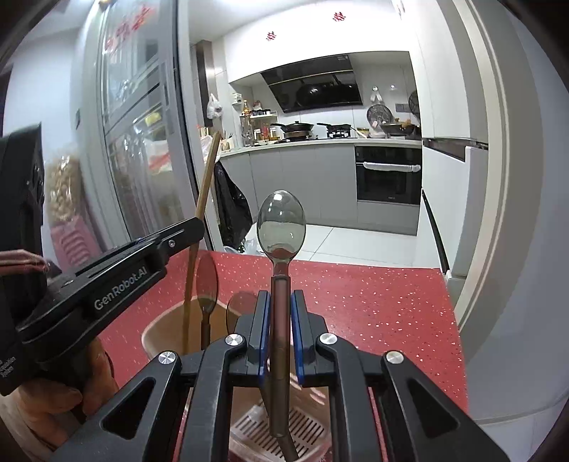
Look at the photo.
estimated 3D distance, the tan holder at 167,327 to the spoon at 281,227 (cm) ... 13.2
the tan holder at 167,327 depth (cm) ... 16.5
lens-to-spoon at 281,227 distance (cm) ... 14.6
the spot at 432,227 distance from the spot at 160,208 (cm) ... 101.0
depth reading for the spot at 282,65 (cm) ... 154.1
